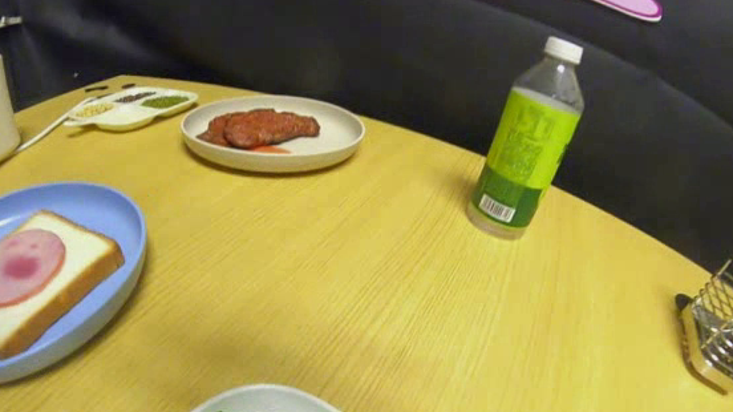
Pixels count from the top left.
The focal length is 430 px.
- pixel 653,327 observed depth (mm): 323
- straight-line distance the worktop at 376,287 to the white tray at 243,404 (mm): 141
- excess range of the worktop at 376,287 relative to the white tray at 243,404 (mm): 116
